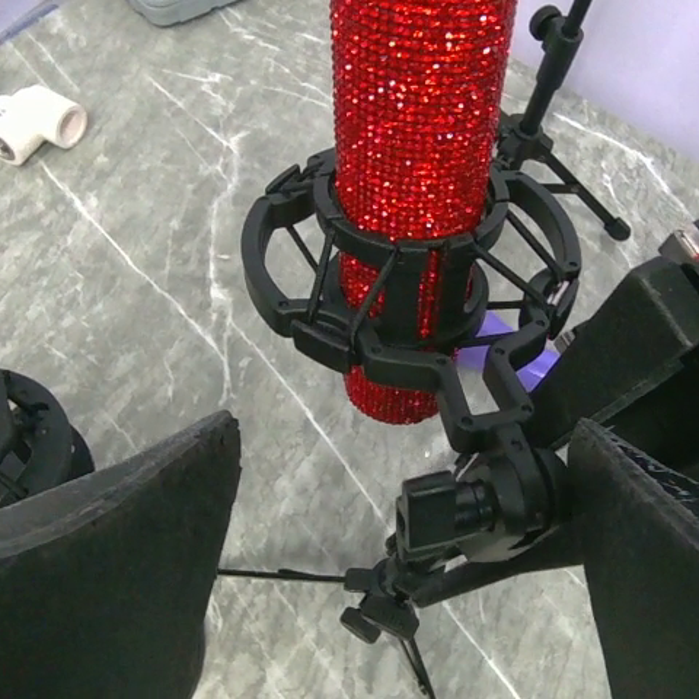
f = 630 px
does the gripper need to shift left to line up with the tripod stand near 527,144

no

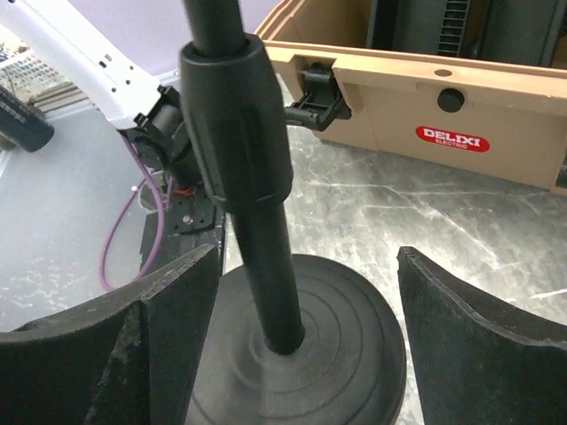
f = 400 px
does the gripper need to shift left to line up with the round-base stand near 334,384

no

